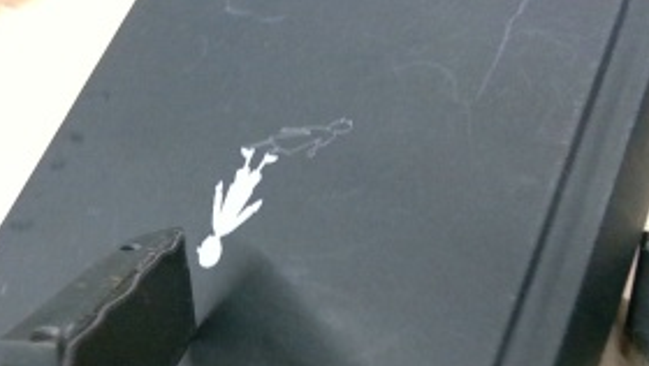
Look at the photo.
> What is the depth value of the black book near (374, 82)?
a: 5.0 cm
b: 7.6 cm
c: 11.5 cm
c
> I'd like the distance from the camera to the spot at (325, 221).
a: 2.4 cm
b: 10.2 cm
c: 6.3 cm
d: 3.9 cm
b
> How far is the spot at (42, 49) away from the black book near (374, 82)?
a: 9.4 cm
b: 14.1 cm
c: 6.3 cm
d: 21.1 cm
d
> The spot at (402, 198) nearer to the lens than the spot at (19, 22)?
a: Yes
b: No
a
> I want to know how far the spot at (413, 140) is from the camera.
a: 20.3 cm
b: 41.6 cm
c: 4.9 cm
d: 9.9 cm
d
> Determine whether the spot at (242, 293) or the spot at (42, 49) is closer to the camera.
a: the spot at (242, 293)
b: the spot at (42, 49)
a
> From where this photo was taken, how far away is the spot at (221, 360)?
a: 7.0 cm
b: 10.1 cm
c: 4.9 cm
b
